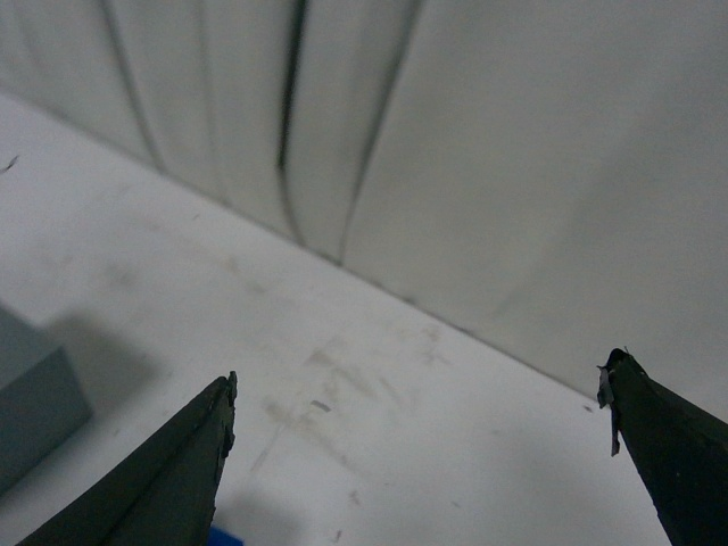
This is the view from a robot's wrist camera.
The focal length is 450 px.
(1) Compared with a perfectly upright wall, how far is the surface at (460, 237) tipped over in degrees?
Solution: 11°
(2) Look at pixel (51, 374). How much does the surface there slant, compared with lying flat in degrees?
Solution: 89°
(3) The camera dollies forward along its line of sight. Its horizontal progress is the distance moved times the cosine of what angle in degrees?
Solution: 43°
